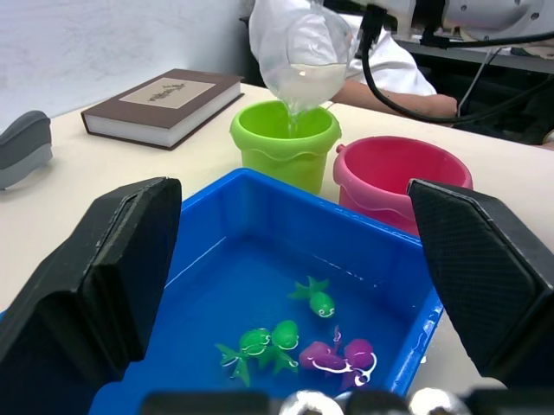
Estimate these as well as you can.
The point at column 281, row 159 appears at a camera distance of 31.1 centimetres.
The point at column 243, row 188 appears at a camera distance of 28.8 centimetres.
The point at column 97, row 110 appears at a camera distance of 53.1 centimetres.
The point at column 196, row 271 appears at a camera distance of 28.9 centimetres.
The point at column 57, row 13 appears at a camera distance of 54.8 centimetres.
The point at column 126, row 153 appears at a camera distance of 49.0 centimetres.
